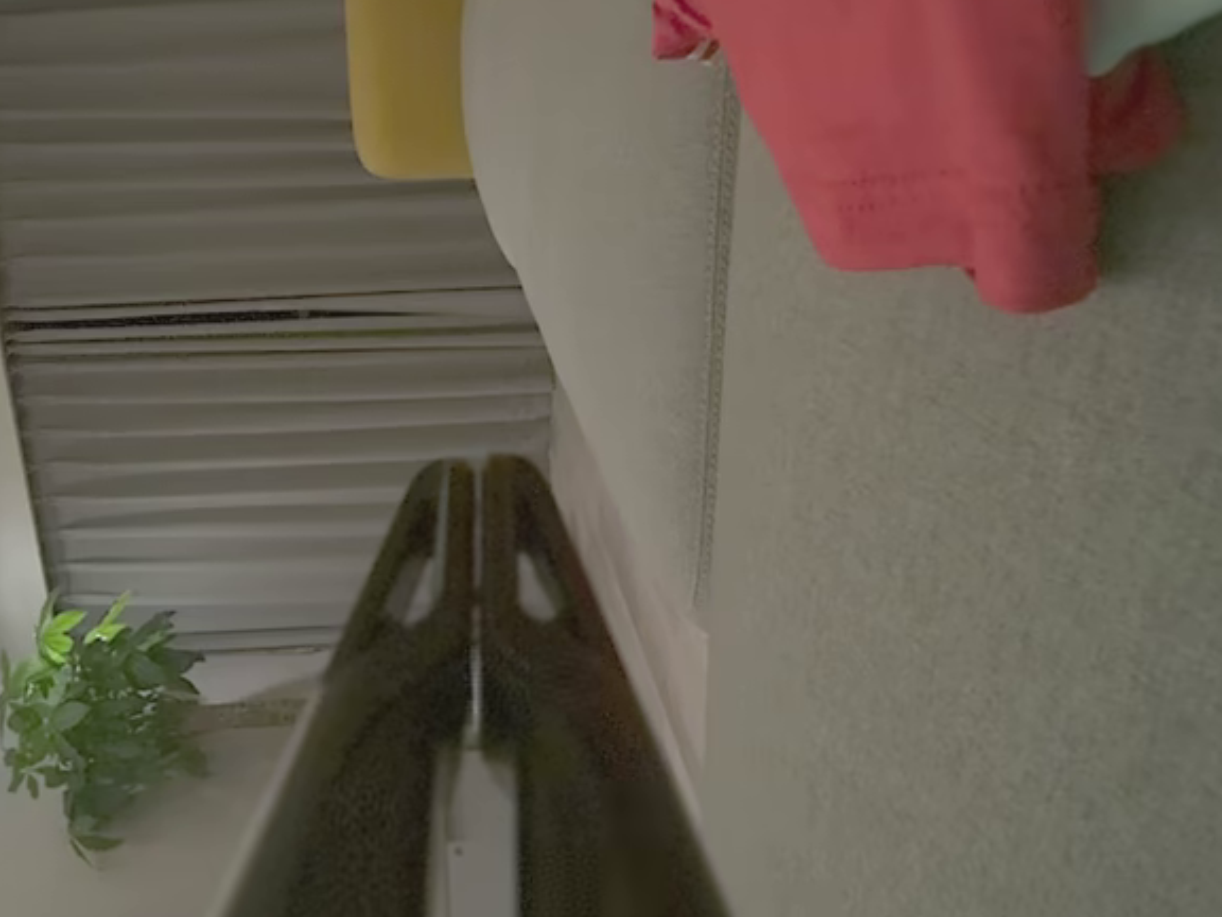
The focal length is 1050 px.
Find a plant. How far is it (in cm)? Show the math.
Location: (92, 712)
Endpoints: (11, 782), (175, 648)
Size in pixels = sqrt((175 - 11)^2 + (782 - 648)^2) = 212 px
True size: about 65.3 cm
Distance from the camera = focal length * true size / size in pixels = 1050 * 65.3 / 212 = 323.4 cm
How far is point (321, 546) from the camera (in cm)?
417.1
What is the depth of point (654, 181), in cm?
60.6
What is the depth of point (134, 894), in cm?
311.8
